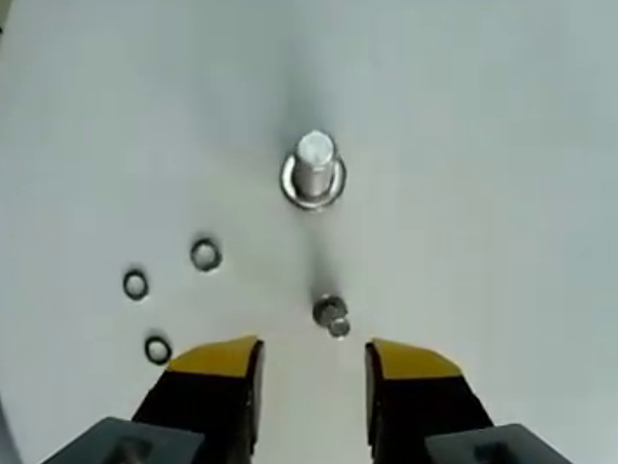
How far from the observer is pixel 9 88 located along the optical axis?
0.22 m

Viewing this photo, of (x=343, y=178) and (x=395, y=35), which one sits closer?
(x=343, y=178)

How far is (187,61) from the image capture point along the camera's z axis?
0.22m

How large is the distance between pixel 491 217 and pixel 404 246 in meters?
0.06

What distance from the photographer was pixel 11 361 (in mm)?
199

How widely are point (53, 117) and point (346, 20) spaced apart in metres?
0.23

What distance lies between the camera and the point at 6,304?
20.3 centimetres

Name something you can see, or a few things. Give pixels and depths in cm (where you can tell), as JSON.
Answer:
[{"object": "small bolt", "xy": [330, 314]}, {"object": "large bolt", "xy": [313, 164], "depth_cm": 14.9}]

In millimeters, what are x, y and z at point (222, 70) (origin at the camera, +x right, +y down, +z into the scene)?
(-57, -105, 223)

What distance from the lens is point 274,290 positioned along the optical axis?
0.21 m

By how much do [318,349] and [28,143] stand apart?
252 millimetres

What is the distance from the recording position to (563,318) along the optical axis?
212mm

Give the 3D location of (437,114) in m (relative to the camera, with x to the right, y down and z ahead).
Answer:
(0.085, -0.075, 0.223)

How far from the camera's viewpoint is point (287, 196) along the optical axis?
205 mm

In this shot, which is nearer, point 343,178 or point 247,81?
point 343,178

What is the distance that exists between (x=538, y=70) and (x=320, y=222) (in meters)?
0.21

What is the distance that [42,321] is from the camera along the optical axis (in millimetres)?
203
